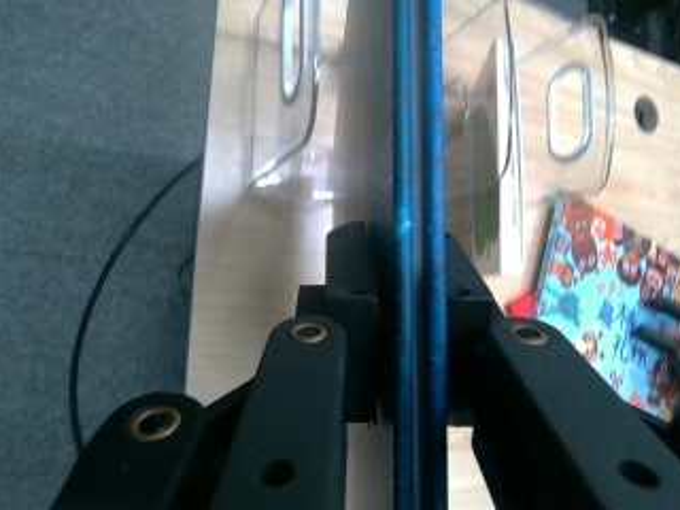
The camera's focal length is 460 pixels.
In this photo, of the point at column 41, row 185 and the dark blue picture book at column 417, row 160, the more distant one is the point at column 41, row 185.
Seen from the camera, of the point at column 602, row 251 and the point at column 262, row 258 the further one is the point at column 602, row 251.
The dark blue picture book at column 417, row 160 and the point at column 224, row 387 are 317 millimetres apart.
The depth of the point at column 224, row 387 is 355 millimetres.
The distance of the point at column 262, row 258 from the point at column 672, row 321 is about 494 millimetres.
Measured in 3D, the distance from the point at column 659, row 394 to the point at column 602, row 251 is 188 millimetres.
